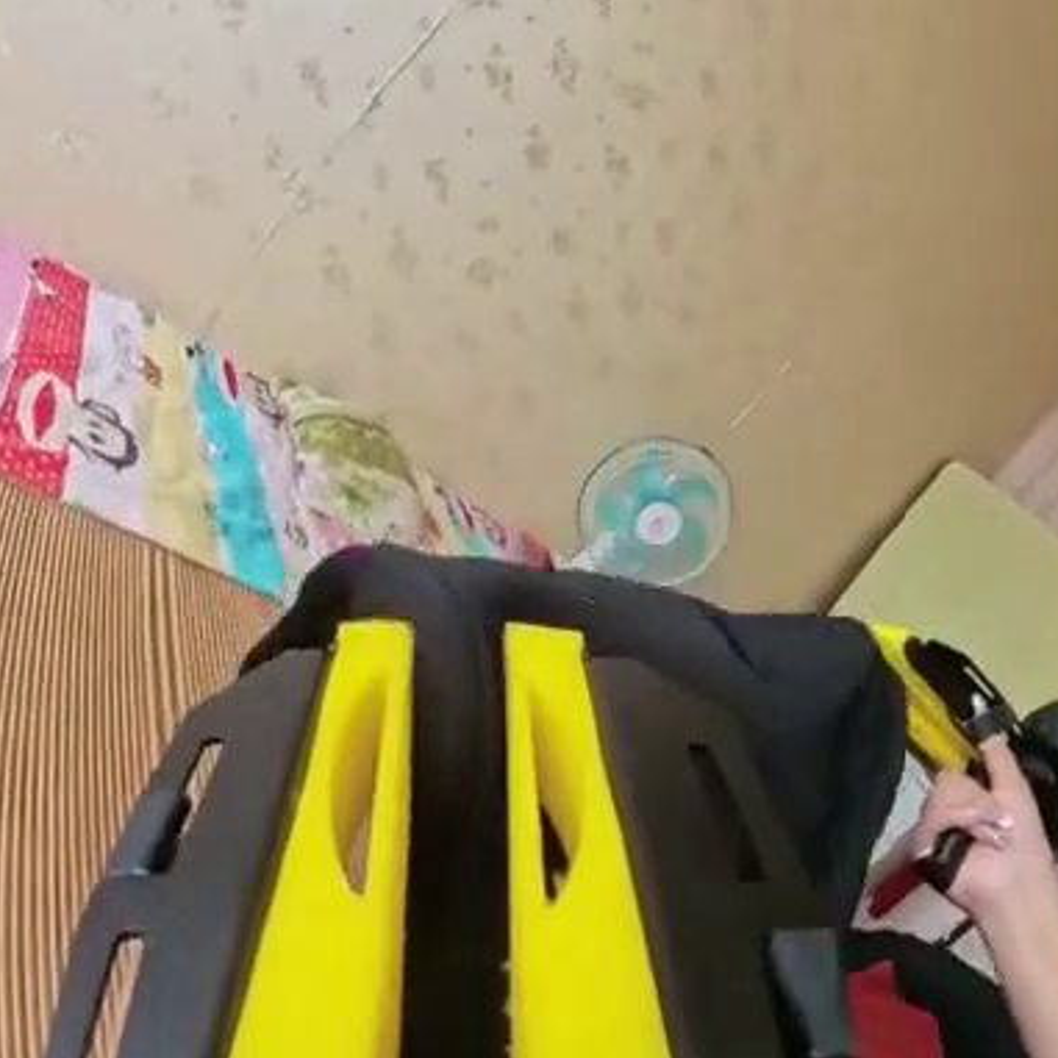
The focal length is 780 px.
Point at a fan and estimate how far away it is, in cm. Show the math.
Pixel: (651, 509)
Edges: (583, 497), (727, 523)
Size in the image = sqrt((727 - 583)^2 + (523 - 497)^2) = 146 px
Real size: about 32.8 cm
Depth = focal length * real size / size in the image = 780 * 32.8 / 146 = 175.2 cm
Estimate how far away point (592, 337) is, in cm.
166.2
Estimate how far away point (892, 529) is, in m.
2.49
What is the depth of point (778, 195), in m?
1.55
